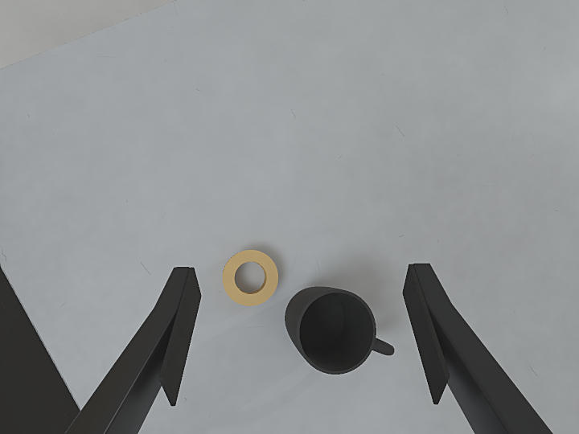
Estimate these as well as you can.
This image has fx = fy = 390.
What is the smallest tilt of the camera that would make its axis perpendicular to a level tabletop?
12°
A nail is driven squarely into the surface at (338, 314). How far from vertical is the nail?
0°
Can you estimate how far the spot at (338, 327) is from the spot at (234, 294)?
4.6 inches
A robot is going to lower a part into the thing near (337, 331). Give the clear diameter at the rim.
2.6 inches
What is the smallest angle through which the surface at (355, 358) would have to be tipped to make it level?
89°
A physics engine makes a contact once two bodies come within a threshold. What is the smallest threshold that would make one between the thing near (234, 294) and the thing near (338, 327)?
0.8 inches
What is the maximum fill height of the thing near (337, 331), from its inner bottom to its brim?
2.9 inches
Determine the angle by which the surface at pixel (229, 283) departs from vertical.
90°
